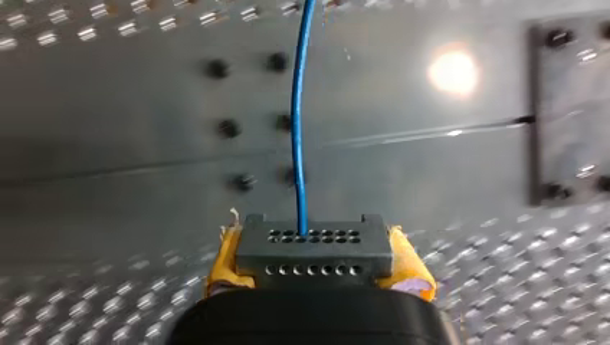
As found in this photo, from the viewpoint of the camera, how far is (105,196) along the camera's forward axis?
234 millimetres

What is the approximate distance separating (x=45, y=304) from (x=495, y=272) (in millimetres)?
262

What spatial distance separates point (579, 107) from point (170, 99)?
21.1cm

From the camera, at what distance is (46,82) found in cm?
21.7

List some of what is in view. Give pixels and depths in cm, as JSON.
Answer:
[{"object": "perforated table", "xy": [453, 71], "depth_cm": 22.3}]

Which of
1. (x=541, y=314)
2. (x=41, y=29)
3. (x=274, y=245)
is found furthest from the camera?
(x=541, y=314)

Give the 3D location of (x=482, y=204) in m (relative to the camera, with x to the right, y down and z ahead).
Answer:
(0.098, 0.011, 0.243)

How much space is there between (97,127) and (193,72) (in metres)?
0.058

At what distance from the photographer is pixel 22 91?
8.57 inches

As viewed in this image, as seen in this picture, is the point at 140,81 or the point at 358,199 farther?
the point at 358,199

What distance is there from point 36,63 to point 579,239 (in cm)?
30.6

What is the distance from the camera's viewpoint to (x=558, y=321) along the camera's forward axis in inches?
10.40

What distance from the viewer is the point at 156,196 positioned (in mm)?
235

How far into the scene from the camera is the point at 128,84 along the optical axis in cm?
21.9

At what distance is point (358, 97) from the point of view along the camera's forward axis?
22.4cm

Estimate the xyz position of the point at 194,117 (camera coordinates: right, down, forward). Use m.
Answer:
(-0.058, -0.035, 0.224)

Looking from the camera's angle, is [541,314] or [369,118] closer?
[369,118]

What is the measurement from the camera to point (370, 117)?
0.227 m
